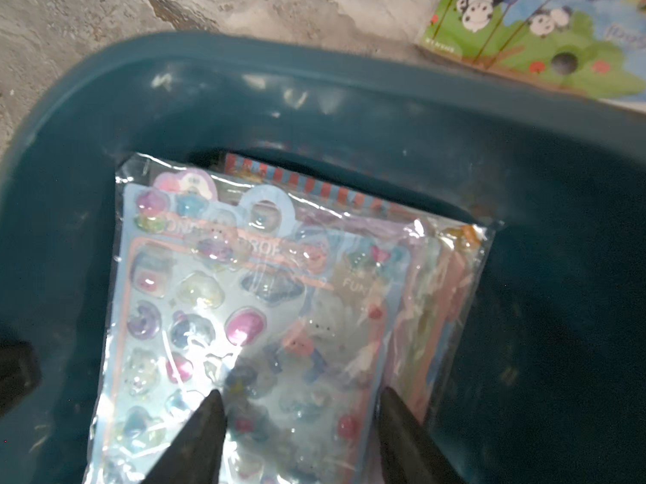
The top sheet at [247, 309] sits 8.9 centimeters from the camera.
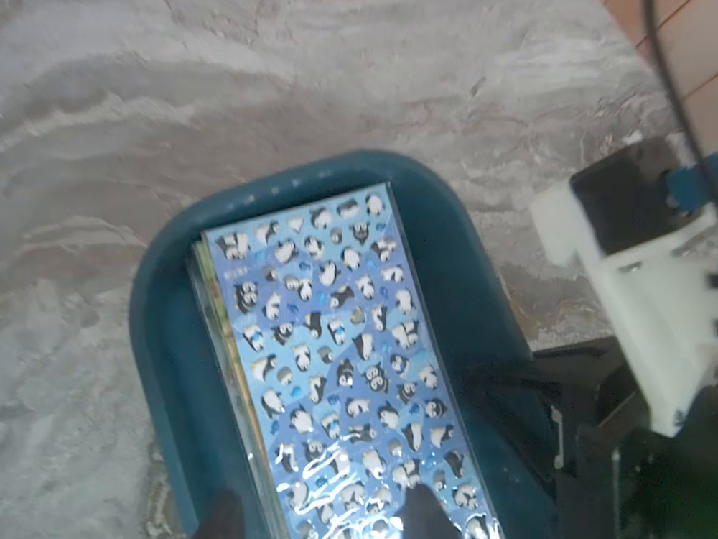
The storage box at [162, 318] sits 21.3 centimeters from the camera.
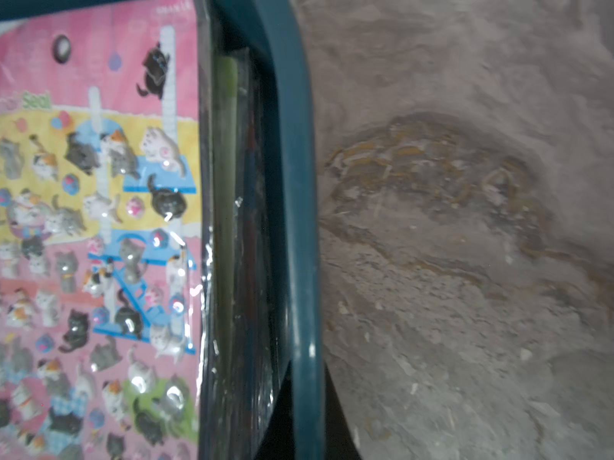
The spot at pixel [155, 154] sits 7.8 centimeters from the camera.
